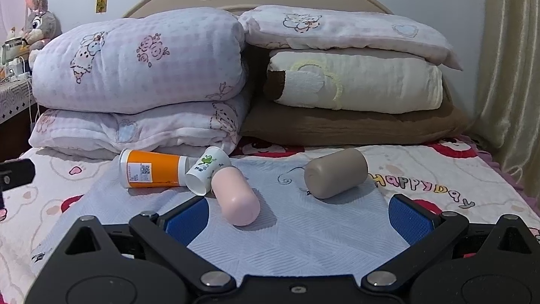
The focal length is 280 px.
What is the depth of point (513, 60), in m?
0.908
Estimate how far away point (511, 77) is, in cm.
94.4
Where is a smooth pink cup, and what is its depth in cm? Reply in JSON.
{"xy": [239, 203], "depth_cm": 42.4}
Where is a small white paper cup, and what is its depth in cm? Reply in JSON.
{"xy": [197, 179], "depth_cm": 49.1}
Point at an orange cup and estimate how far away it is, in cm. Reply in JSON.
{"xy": [141, 169], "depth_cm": 48.1}
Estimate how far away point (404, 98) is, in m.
0.724
